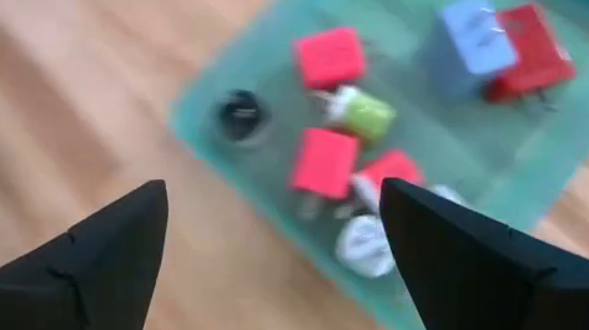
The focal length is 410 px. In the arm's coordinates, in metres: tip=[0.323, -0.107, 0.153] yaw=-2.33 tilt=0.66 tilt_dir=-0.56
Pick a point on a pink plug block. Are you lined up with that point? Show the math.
Pink plug block: pixel (328, 148)
Going straight down, the gripper lands at: (299, 221)
Offset right in the picture ≈ 0.019 m
Offset up in the picture ≈ 0.041 m
Picture right, in the arm's axes = (cos(yaw), sin(yaw)) = (cos(-2.33), sin(-2.33)) = (-0.688, -0.725)
Picture up, in the arm's axes = (-sin(yaw), cos(yaw)) = (0.725, -0.688)
Move = offset right × picture right + offset up × picture up = 0.019 × (-0.688, -0.725) + 0.041 × (0.725, -0.688) = (0.017, -0.042) m
Goal = tip + move = (0.323, -0.107) + (0.017, -0.042) = (0.340, -0.149) m
Length of the move = √(0.017² + (-0.042)²) = 0.045 m
Lined up (within 0.02 m)? 0.045 ≥ 0.02, so no
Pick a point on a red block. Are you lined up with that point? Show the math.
Red block: pixel (331, 57)
Going straight down, the gripper lands at: (299, 221)
Offset right in the picture ≈ 0.024 m
Offset up in the picture ≈ 0.096 m
Picture right, in the arm's axes = (cos(yaw), sin(yaw)) = (cos(-2.33), sin(-2.33)) = (-0.688, -0.725)
Picture up, in the arm's axes = (-sin(yaw), cos(yaw)) = (0.725, -0.688)
Move = offset right × picture right + offset up × picture up = 0.024 × (-0.688, -0.725) + 0.096 × (0.725, -0.688) = (0.053, -0.083) m
Goal = tip + move = (0.323, -0.107) + (0.053, -0.083) = (0.376, -0.190) m
Length of the move = √(0.053² + (-0.083)²) = 0.098 m
Lined up (within 0.02 m)? 0.098 ≥ 0.02, so no
